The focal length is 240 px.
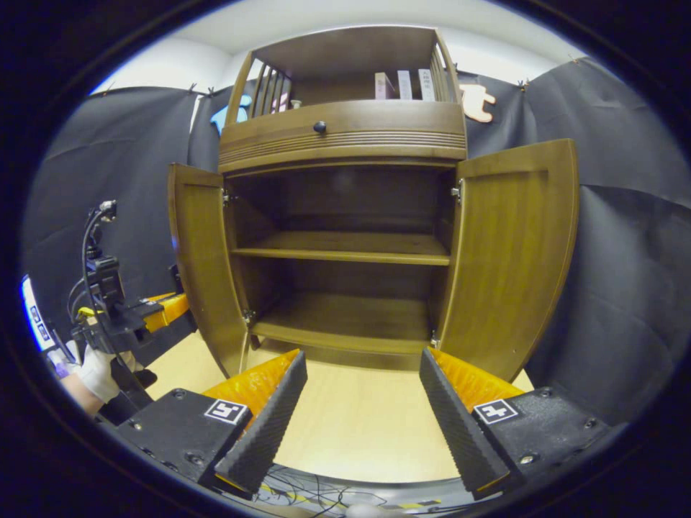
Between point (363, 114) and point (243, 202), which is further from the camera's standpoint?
point (243, 202)

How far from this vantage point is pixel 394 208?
2.225ft

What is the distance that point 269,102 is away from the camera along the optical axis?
483 mm

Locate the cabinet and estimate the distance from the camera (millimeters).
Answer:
(342, 137), 371 millimeters

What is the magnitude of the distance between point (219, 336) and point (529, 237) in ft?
1.777

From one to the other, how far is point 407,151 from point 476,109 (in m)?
0.860

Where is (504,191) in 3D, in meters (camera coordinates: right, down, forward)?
(0.199, -0.100, 0.228)

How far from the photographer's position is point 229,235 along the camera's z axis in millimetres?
469

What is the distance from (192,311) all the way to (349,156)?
0.414m

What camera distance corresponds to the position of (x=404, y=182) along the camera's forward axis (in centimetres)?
64.4

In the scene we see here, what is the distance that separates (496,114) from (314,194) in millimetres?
1006

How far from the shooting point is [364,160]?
0.383 meters

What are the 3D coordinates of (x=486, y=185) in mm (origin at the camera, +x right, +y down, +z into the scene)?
(201, -124, 271)

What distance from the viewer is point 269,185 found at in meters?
0.642

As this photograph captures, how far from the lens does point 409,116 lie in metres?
0.340

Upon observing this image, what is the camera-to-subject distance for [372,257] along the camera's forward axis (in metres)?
0.430

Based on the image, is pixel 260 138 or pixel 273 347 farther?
pixel 273 347

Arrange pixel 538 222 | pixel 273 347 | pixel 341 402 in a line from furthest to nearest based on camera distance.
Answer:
pixel 273 347, pixel 341 402, pixel 538 222
